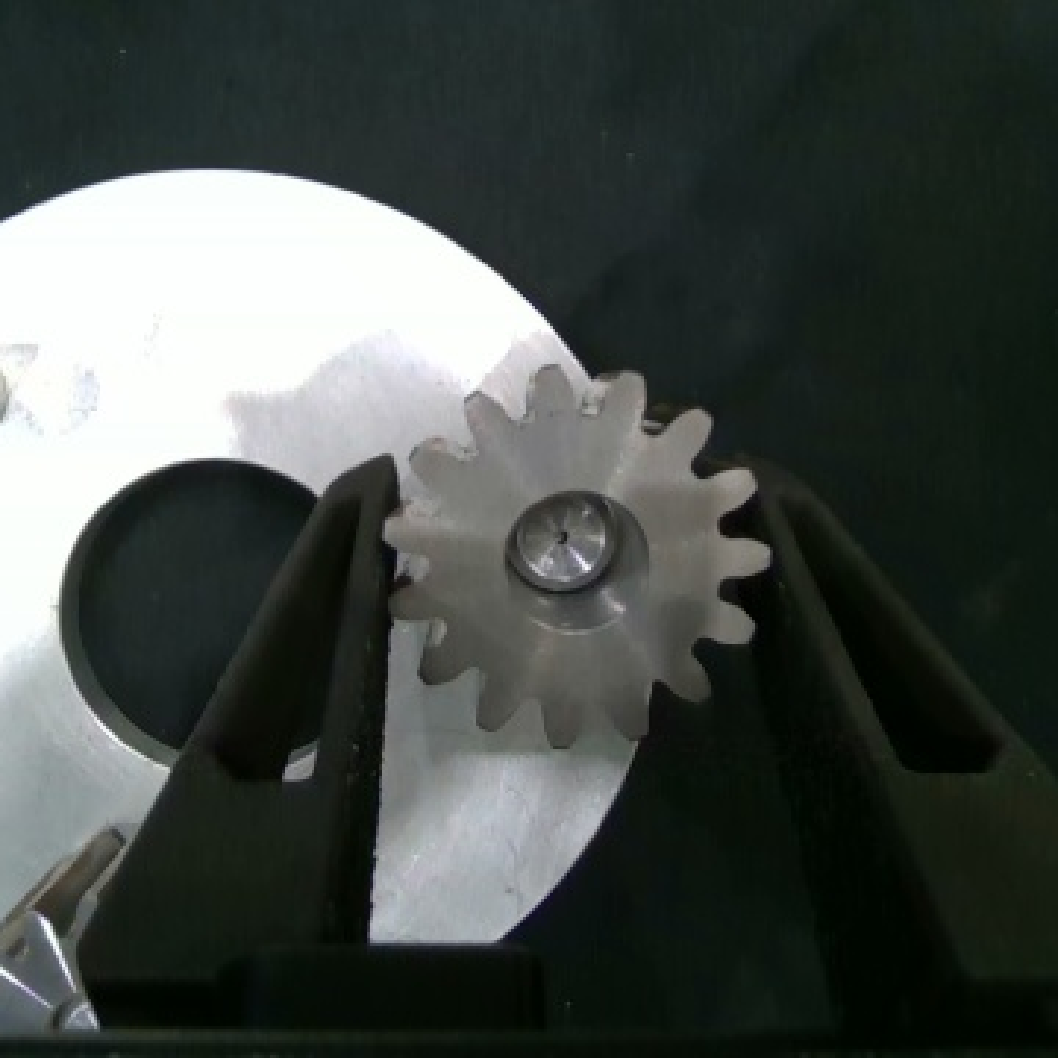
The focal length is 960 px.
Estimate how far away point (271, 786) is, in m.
0.075
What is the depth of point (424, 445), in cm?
10.0
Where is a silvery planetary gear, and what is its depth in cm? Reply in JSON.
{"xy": [571, 545], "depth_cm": 10.6}
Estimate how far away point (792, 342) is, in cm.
15.1
